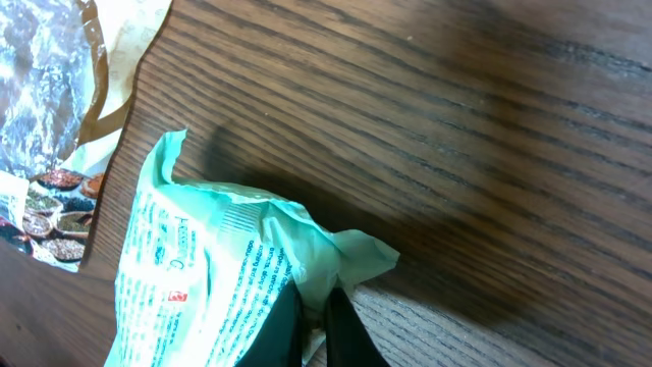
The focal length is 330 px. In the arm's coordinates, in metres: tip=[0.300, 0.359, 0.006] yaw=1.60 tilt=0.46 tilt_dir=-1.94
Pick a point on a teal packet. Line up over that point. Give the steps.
Teal packet: at (222, 240)
Going straight down, the gripper lands at: (322, 303)
Offset right in the image ≈ -0.024 m
Offset up in the image ≈ 0.020 m
Image right, in the arm's axes = (cos(yaw), sin(yaw)) = (cos(1.60), sin(1.60)) = (-0.029, 1.000)
Image up, in the arm's axes = (-sin(yaw), cos(yaw)) = (-1.000, -0.029)
Move = offset right × image right + offset up × image up = -0.024 × (-0.029, 1.000) + 0.020 × (-1.000, -0.029) = (-0.019, -0.025) m
Target = tip + move = (0.300, 0.359) + (-0.019, -0.025) = (0.281, 0.334) m
Distance to move = √((-0.019)² + (-0.025)²) = 0.031 m
Lined up to begin with (within 0.02 m)? 0.031 ≥ 0.02, so no
